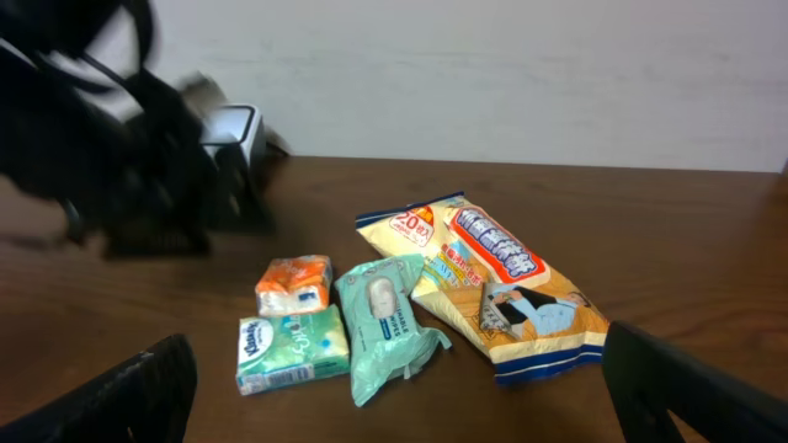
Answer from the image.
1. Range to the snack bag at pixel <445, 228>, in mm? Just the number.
340
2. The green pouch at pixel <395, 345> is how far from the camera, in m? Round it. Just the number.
0.26
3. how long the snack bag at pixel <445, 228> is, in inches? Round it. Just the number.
7
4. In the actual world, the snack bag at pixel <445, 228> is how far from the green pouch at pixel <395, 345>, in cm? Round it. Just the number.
12
